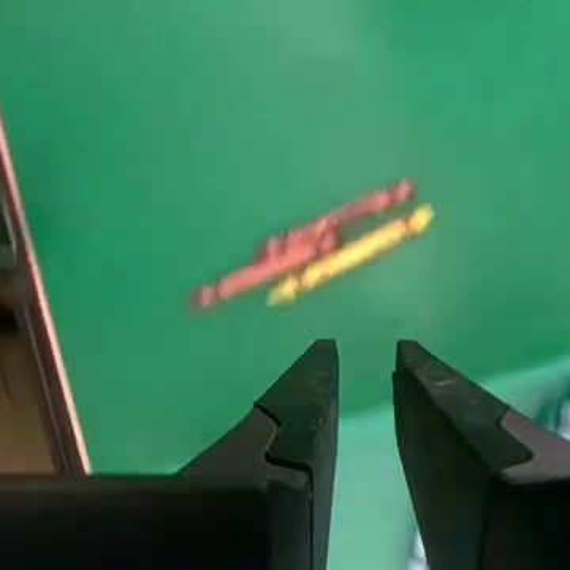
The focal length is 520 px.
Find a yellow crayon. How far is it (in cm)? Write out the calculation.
Location: (390, 235)
Edge pixels: (268, 299), (433, 212)
Size in the image = sqrt((433 - 268)**2 + (299 - 212)**2) = 187 px
Physical size ~ 9.4 cm
Distance = focal length * physical size / size in the image = 520 * 9.4 / 187 = 26.1 cm
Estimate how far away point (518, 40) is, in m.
0.244
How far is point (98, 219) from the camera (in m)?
0.303
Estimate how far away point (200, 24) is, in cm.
29.2
